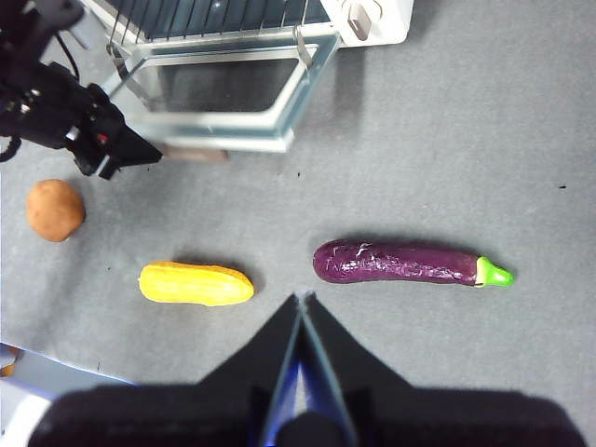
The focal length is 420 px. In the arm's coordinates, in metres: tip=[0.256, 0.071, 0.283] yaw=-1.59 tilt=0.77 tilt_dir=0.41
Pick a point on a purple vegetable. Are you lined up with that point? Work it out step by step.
Purple vegetable: pixel (342, 261)
Spot straight below the gripper: (416, 341)
Gap right in the picture ≈ -0.054 m
Gap up in the picture ≈ 0.068 m
Picture right, in the arm's axes = (cos(yaw), sin(yaw)) = (cos(-1.59), sin(-1.59)) = (-0.019, -1.000)
Picture up, in the arm's axes = (-sin(yaw), cos(yaw)) = (1.000, -0.019)
Move = gap right × picture right + gap up × picture up = -0.054 × (-0.019, -1.000) + 0.068 × (1.000, -0.019) = (0.069, 0.053) m
Goal = tip + move = (0.256, 0.071) + (0.069, 0.053) = (0.325, 0.124) m
Distance to move = √(0.069² + 0.053²) = 0.087 m
Lined up (within 0.02 m)? 0.087 ≥ 0.02, so no
